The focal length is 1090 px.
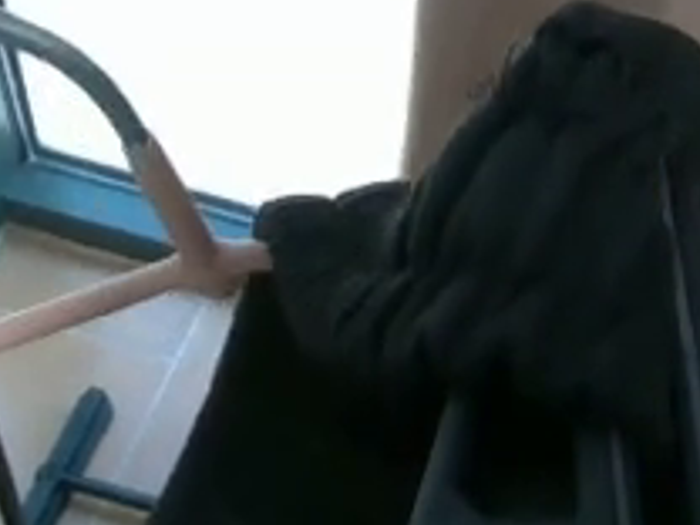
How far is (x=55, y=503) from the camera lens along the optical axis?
1.310 metres

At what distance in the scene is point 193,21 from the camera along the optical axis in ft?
4.403

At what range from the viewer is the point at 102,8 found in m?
1.377

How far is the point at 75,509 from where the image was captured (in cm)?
132.1

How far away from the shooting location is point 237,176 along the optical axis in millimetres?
1531

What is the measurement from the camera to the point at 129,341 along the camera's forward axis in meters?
1.473
